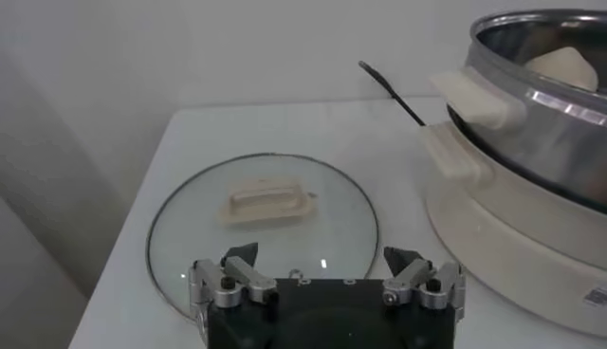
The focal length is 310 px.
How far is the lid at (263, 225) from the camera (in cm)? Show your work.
Real span ≈ 27.9 cm
Opposite edges: (146, 251), (370, 202)
Span in pixels = √((370 - 146)² + (251 - 202)²) = 229 px
Depth = focal length · real span / span in pixels = 310 · 27.9 / 229 = 37.8 cm
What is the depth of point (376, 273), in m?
0.332
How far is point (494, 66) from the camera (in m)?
0.249
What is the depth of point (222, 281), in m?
0.152
